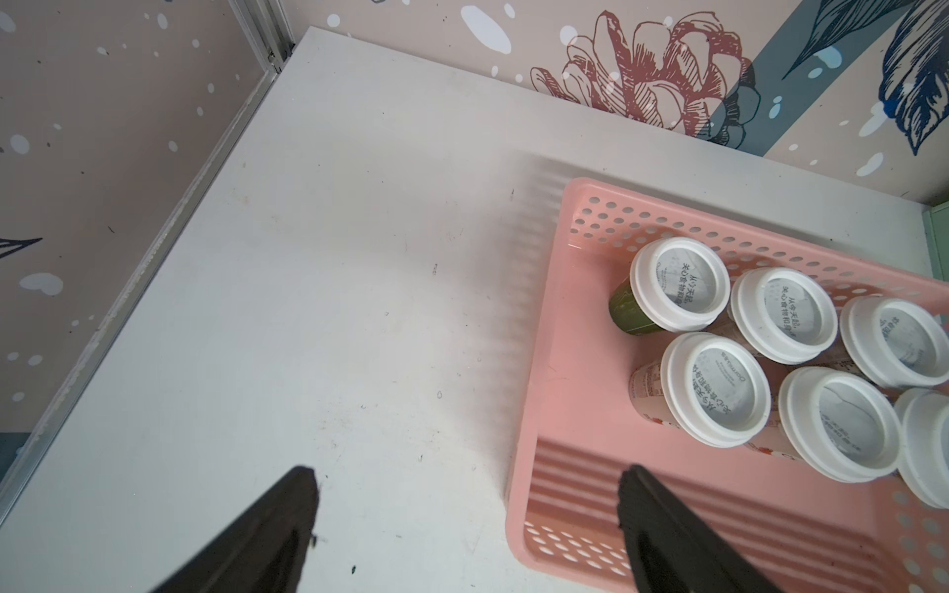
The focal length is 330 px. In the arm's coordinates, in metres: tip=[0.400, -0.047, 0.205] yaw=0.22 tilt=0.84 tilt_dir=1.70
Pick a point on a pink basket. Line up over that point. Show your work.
Pink basket: at (825, 534)
Spot straight below the gripper: (444, 444)
Offset right in the image ≈ 0.318 m
Offset up in the image ≈ -0.067 m
Image right, in the arm's axes = (cos(yaw), sin(yaw)) = (cos(0.22), sin(0.22)) = (0.976, 0.218)
Image up, in the arm's axes = (-sin(yaw), cos(yaw)) = (-0.218, 0.976)
Move = offset right × image right + offset up × image up = 0.318 × (0.976, 0.218) + (-0.067) × (-0.218, 0.976) = (0.325, 0.004) m
Goal = tip + move = (0.400, -0.047) + (0.325, 0.004) = (0.725, -0.043) m
Distance to move = √(0.325² + 0.004²) = 0.325 m
Lined up already (within 0.02 m)? 0.325 ≥ 0.02, so no
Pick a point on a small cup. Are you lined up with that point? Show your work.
Small cup: at (838, 416)
Spot straight below the gripper: (444, 444)
Offset right in the image ≈ 0.269 m
Offset up in the image ≈ 0.018 m
Image right, in the arm's axes = (cos(yaw), sin(yaw)) = (cos(0.22), sin(0.22)) = (0.976, 0.218)
Image up, in the arm's axes = (-sin(yaw), cos(yaw)) = (-0.218, 0.976)
Move = offset right × image right + offset up × image up = 0.269 × (0.976, 0.218) + 0.018 × (-0.218, 0.976) = (0.259, 0.076) m
Goal = tip + move = (0.400, -0.047) + (0.259, 0.076) = (0.659, 0.029) m
Distance to move = √(0.259² + 0.076²) = 0.270 m
Lined up (within 0.02 m)? 0.270 ≥ 0.02, so no
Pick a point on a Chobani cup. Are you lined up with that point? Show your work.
Chobani cup: at (673, 293)
Spot straight below the gripper: (444, 444)
Offset right in the image ≈ 0.170 m
Offset up in the image ≈ 0.101 m
Image right, in the arm's axes = (cos(yaw), sin(yaw)) = (cos(0.22), sin(0.22)) = (0.976, 0.218)
Image up, in the arm's axes = (-sin(yaw), cos(yaw)) = (-0.218, 0.976)
Move = offset right × image right + offset up × image up = 0.170 × (0.976, 0.218) + 0.101 × (-0.218, 0.976) = (0.144, 0.136) m
Goal = tip + move = (0.400, -0.047) + (0.144, 0.136) = (0.544, 0.089) m
Distance to move = √(0.144² + 0.136²) = 0.198 m
Lined up (within 0.02 m)? 0.198 ≥ 0.02, so no
